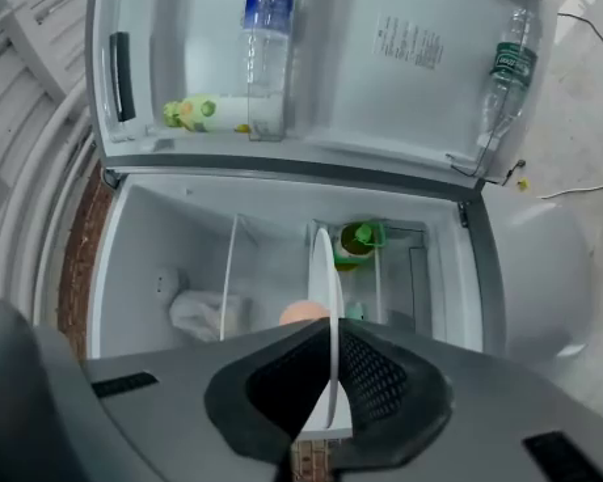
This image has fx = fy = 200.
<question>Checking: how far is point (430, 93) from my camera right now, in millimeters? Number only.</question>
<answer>215</answer>
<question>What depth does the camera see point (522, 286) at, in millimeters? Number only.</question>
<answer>257</answer>
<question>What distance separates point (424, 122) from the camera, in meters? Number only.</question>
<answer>0.244</answer>
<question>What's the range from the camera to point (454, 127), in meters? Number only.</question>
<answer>0.239</answer>
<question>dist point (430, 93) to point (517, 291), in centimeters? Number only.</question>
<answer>42.3</answer>
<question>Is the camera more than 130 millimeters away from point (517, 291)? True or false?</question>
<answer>true</answer>
